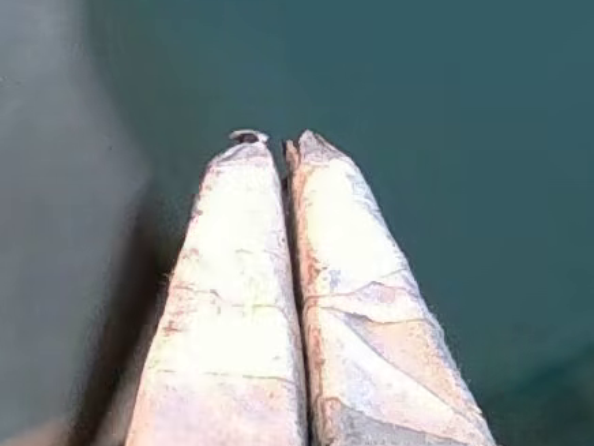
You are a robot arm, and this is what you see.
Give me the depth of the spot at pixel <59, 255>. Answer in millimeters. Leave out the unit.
1060

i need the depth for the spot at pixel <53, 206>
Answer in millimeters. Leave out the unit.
1116

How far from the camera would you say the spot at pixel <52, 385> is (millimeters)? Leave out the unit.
925

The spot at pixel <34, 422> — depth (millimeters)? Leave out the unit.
890

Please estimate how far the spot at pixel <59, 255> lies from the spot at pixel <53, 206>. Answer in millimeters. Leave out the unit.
85

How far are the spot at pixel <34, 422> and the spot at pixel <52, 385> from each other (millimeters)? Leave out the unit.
48

